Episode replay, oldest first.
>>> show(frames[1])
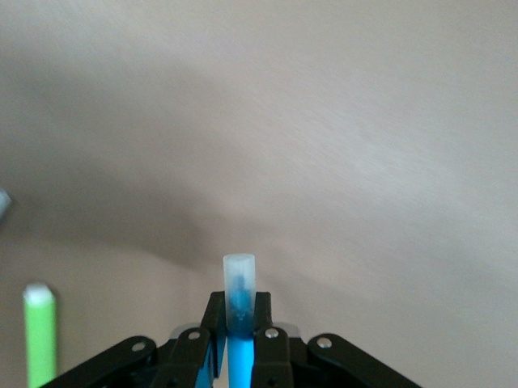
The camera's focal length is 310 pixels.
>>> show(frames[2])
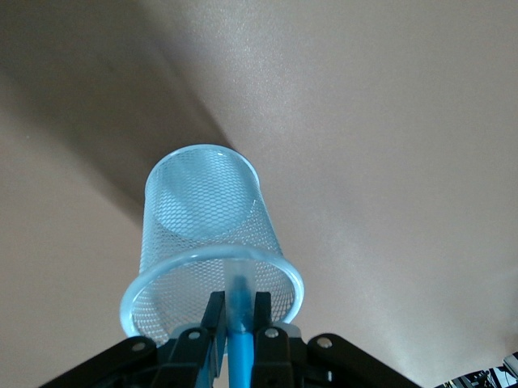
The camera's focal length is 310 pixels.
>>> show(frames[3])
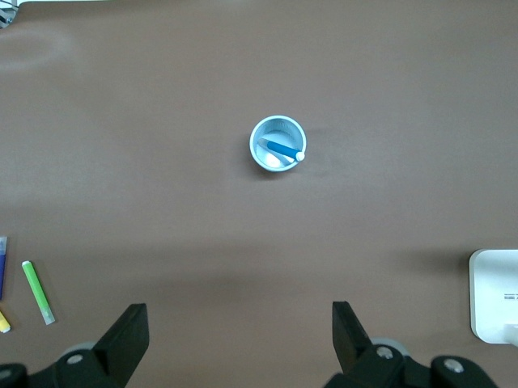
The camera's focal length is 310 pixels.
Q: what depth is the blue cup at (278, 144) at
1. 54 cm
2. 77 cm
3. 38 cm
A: 1. 54 cm
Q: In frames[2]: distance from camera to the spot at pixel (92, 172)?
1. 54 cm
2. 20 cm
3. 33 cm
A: 2. 20 cm
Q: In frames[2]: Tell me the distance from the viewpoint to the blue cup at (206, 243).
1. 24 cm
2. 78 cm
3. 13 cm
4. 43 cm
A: 3. 13 cm
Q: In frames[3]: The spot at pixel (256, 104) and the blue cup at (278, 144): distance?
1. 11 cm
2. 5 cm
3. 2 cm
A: 1. 11 cm
